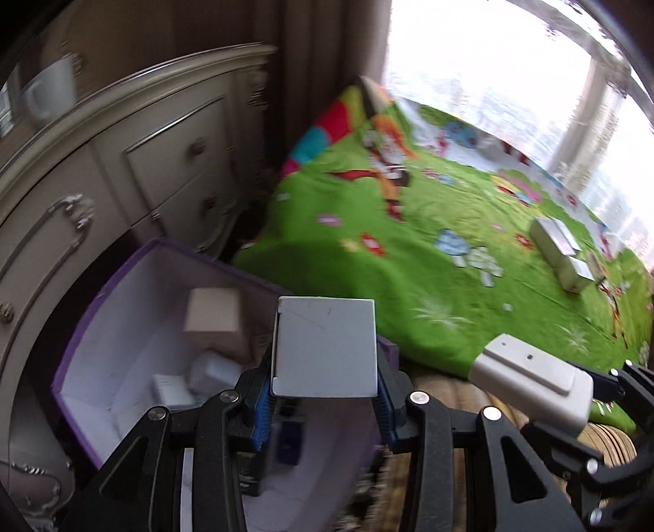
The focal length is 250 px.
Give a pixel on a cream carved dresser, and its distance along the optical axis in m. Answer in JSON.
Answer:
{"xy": [135, 135], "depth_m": 0.210}

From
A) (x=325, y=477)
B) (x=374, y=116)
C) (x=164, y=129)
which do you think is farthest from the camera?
(x=374, y=116)

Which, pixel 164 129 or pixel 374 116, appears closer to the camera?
pixel 164 129

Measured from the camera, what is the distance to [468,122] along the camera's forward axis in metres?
0.50

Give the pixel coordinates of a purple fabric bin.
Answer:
[102, 323]

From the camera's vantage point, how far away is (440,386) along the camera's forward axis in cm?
18.7

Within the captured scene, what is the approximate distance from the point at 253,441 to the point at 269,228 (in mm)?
219

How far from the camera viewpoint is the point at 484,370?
10.9 centimetres

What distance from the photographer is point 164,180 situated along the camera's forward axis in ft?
0.96

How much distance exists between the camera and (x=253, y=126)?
1.414 ft

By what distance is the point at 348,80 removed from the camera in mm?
368

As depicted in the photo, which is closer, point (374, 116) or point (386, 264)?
point (386, 264)

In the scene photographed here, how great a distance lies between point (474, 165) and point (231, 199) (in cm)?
54.8

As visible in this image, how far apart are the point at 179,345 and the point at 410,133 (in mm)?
590

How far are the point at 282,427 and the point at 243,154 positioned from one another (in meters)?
0.49

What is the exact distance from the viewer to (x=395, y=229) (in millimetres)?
285

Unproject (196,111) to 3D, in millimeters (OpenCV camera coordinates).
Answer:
(-193, -260, 283)

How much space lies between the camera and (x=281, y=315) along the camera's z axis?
99 mm

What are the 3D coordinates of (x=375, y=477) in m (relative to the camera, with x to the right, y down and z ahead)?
(0.037, 0.139, 0.138)
